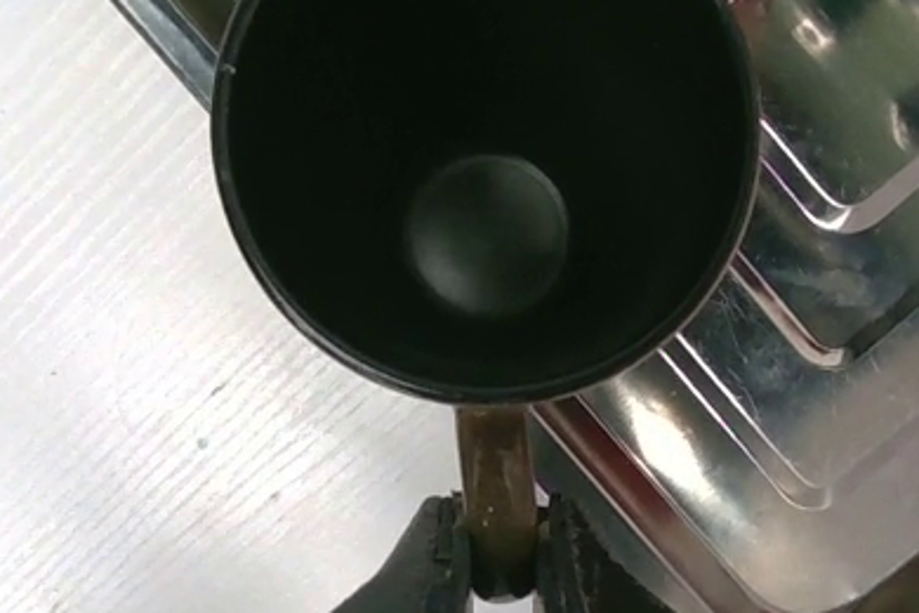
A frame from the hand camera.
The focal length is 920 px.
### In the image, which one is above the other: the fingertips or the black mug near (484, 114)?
the black mug near (484, 114)

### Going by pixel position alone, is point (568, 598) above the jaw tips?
no

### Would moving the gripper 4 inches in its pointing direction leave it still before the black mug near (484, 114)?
no

